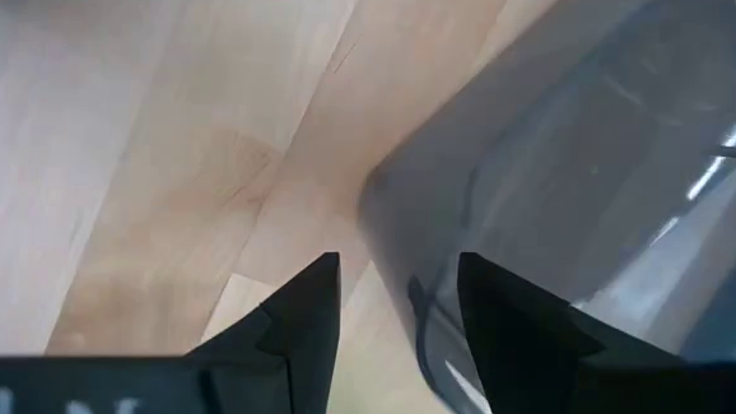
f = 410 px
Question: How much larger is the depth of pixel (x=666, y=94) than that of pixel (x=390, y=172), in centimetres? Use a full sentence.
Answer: Pixel (x=666, y=94) is farther from the camera than pixel (x=390, y=172) by 3.0 cm.

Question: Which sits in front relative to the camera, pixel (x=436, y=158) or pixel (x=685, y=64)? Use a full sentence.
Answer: When pixel (x=436, y=158) and pixel (x=685, y=64) are compared by distance to the camera, the closer is pixel (x=436, y=158).

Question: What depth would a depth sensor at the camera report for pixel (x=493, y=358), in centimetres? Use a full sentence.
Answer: Pixel (x=493, y=358) is at a depth of 8.4 cm.

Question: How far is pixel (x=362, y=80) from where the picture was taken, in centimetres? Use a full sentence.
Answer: From the viewpoint of this photo, pixel (x=362, y=80) is 13.6 cm away.

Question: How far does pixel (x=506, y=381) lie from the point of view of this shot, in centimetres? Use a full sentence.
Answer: Measured from the camera, pixel (x=506, y=381) is 7.9 cm away.

